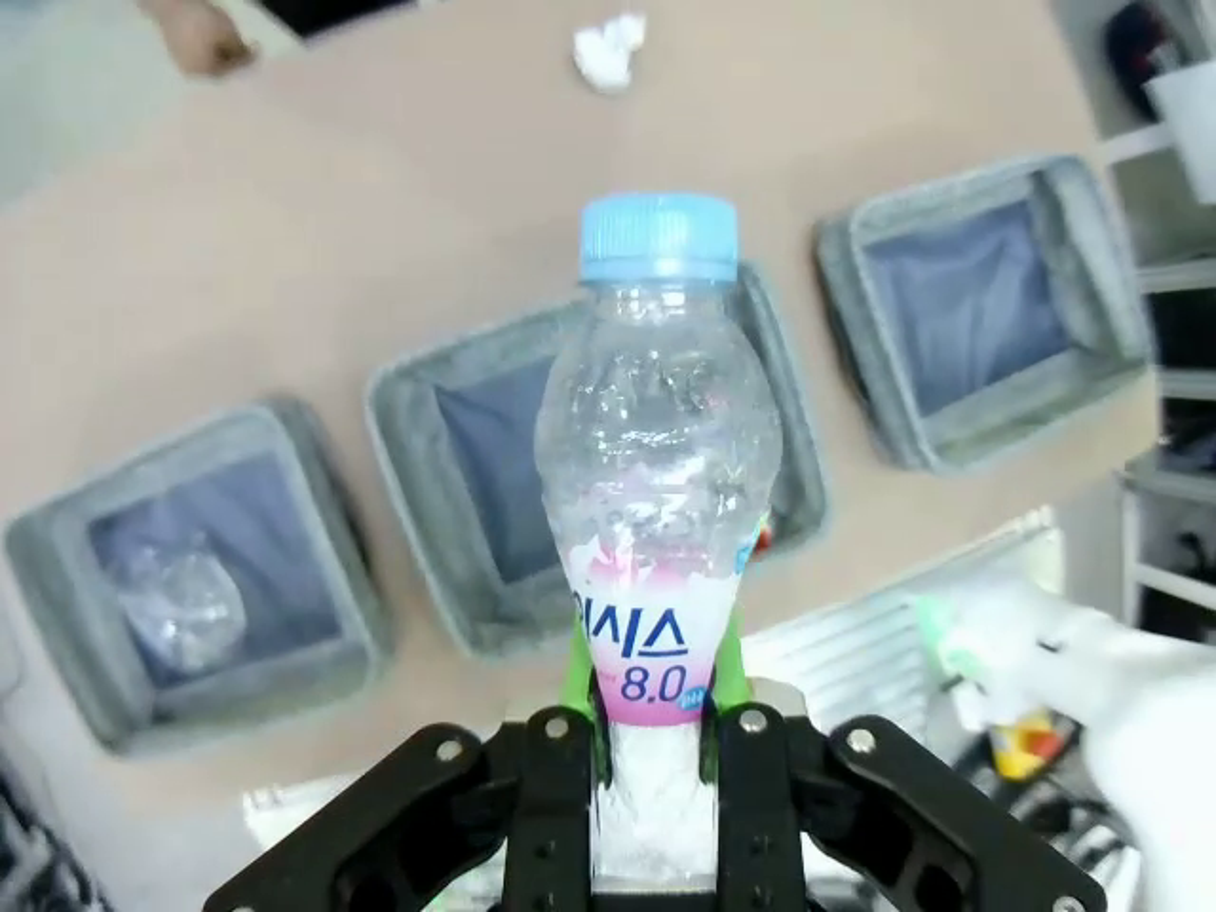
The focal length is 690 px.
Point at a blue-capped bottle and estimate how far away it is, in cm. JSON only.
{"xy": [656, 426], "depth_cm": 10.7}
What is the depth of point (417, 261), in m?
0.49
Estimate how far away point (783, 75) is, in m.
0.51
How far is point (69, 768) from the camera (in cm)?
137.5
